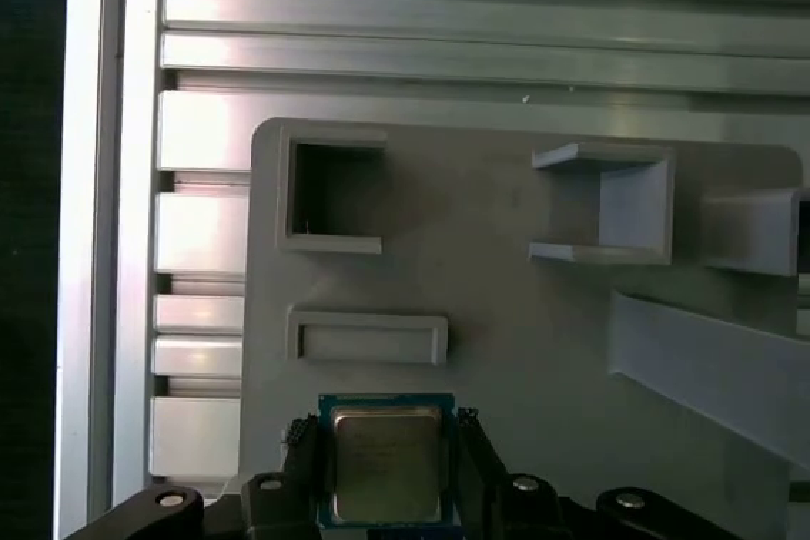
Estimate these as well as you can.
(1) Can I get the width of the small square silver-topped cpu @ column 387, row 446 (mm)? Answer in JSON.
Solution: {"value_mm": 27}
(2) Measure the straight-line distance from the small square silver-topped cpu @ column 387, row 446 to the grey fixture plate @ column 457, row 201. (in mm) Answer in JSON.
Solution: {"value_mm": 101}
